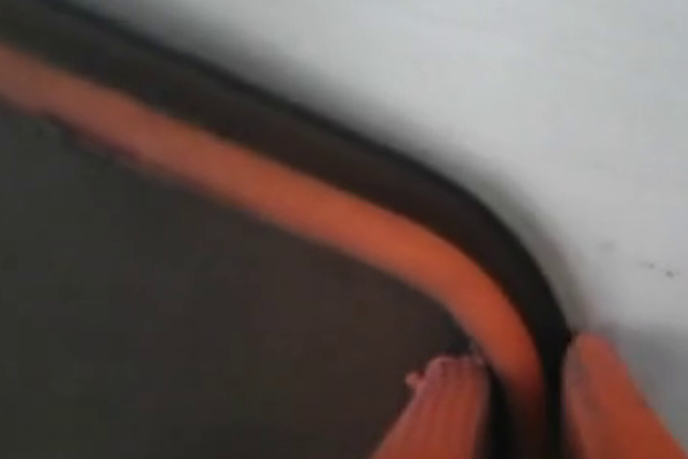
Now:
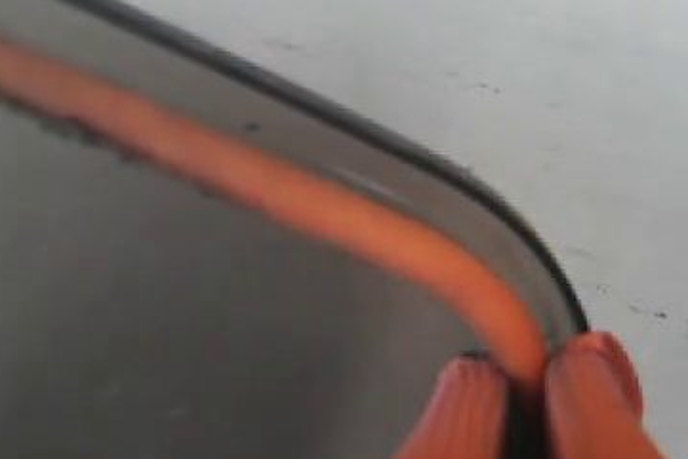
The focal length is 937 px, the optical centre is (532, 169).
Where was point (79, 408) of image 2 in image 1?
out of view
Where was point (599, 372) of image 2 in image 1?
on the gripper
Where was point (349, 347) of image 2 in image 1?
out of view
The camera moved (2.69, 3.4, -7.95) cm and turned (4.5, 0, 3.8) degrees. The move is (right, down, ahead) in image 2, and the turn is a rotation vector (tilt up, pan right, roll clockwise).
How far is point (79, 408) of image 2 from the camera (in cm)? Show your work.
Match in image 1: out of view, so can't triangulate
Depth by eye ≈ 19.0 cm
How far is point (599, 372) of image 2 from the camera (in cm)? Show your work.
Match in image 1: it moves with the camera, so can't triangulate
Depth by eye ≈ 10.8 cm
